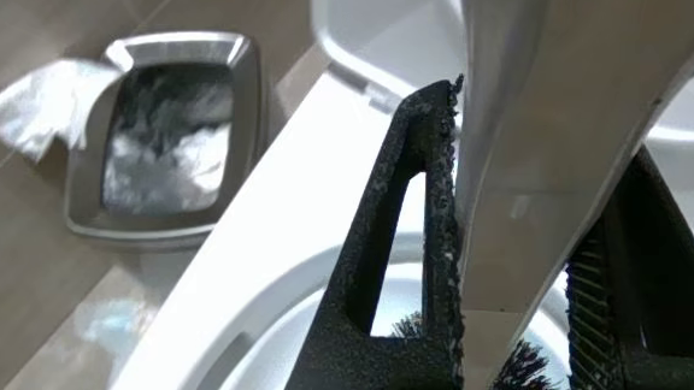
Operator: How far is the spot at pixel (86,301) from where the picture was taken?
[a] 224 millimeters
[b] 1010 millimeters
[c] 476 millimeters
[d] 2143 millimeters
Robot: b
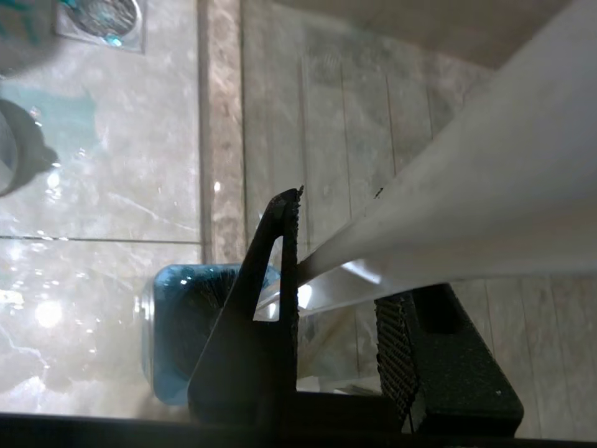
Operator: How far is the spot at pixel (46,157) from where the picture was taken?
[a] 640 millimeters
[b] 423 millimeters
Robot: b
